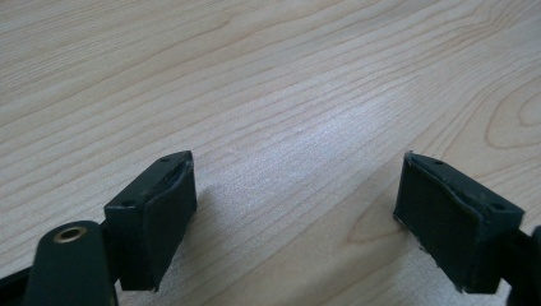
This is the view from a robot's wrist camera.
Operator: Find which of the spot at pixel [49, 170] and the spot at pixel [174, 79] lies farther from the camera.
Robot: the spot at pixel [174, 79]
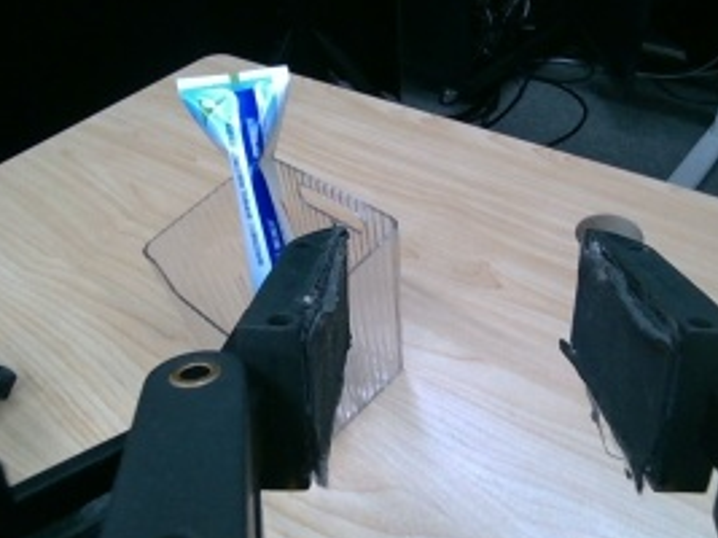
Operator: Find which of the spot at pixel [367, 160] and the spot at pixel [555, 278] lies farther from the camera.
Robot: the spot at pixel [367, 160]
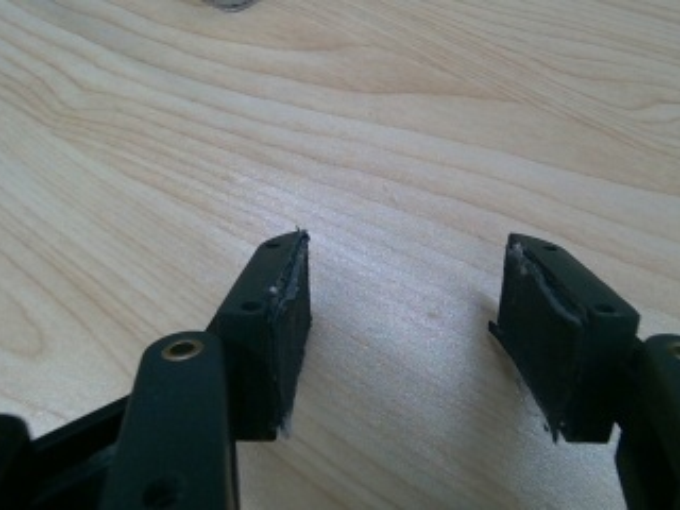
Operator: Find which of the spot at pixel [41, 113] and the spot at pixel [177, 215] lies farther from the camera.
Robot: the spot at pixel [41, 113]
